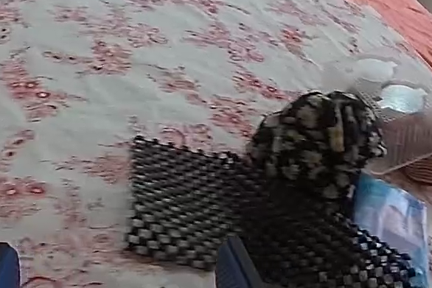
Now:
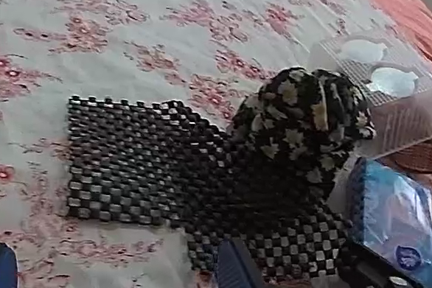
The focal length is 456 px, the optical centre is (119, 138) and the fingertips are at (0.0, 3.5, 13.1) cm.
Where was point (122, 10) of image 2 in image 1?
[144, 33]
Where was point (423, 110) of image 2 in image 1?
out of view
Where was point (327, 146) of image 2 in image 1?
[342, 165]
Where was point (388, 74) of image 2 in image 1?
[398, 91]
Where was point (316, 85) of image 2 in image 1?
[333, 108]
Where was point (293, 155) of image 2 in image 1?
[312, 174]
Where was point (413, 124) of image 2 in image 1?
[422, 139]
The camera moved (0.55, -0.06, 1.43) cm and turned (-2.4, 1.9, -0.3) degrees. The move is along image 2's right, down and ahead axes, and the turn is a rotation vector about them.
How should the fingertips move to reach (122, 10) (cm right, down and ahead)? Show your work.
In image 1: (144, 33)
Lens distortion: small
With the camera's turn undone = (144, 33) rotated by (2.4, -1.9, 0.3) degrees = (130, 13)
Parallax in x = 130 − 122 = 8 px, too small to triangulate
Depth ≈ 32.2 cm
Right of the camera ≈ 0.3 cm
Down from the camera ≈ -9.3 cm
From the fingertips = (right, down, depth) − fingertips = (0.3, -9.3, 32.2) − (0.0, 3.5, 13.1) = (0.3, -12.8, 19.1) cm
Between the fingers? no
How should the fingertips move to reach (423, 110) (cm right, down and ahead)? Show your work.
In image 1: out of view, so can't triangulate
Depth ≈ 24.1 cm
Right of the camera ≈ 19.3 cm
Down from the camera ≈ -1.8 cm
From the fingertips = (right, down, depth) − fingertips = (19.3, -1.8, 24.1) − (0.0, 3.5, 13.1) = (19.3, -5.3, 11.0) cm
Between the fingers? no
